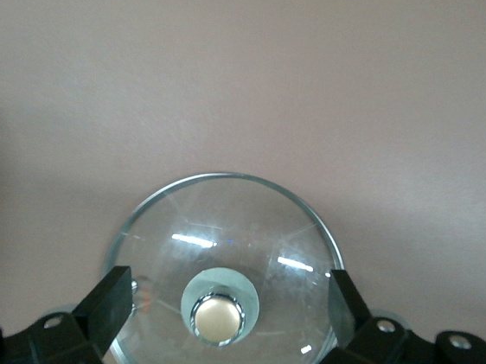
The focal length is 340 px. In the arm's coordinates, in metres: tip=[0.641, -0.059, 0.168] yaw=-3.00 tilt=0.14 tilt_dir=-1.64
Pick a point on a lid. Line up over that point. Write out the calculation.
Lid: pixel (232, 226)
Where the gripper would land: (237, 231)
Offset right in the image ~ -0.004 m
Offset up in the image ~ 0.005 m
Image right, in the arm's axes = (cos(yaw), sin(yaw)) = (cos(-3.00), sin(-3.00)) = (-0.990, -0.141)
Image up, in the arm's axes = (-sin(yaw), cos(yaw)) = (0.141, -0.990)
Move = offset right * image right + offset up * image up = -0.004 * (-0.990, -0.141) + 0.005 * (0.141, -0.990) = (0.005, -0.004) m
Goal = tip + move = (0.641, -0.059) + (0.005, -0.004) = (0.646, -0.063) m
Length of the move = sqrt(0.005**2 + (-0.004)**2) = 0.006 m
Lined up already (within 0.02 m)? 0.006 < 0.02, so yes
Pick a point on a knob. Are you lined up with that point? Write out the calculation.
Knob: pixel (217, 316)
Where the gripper would land: (237, 231)
Offset right in the image ~ -0.016 m
Offset up in the image ~ -0.060 m
Image right, in the arm's axes = (cos(yaw), sin(yaw)) = (cos(-3.00), sin(-3.00)) = (-0.990, -0.141)
Image up, in the arm's axes = (-sin(yaw), cos(yaw)) = (0.141, -0.990)
Move = offset right * image right + offset up * image up = -0.016 * (-0.990, -0.141) + (-0.060) * (0.141, -0.990) = (0.007, 0.062) m
Goal = tip + move = (0.641, -0.059) + (0.007, 0.062) = (0.648, 0.003) m
Length of the move = sqrt(0.007**2 + 0.062**2) = 0.062 m
Lined up (within 0.02 m)? 0.062 >= 0.02, so no
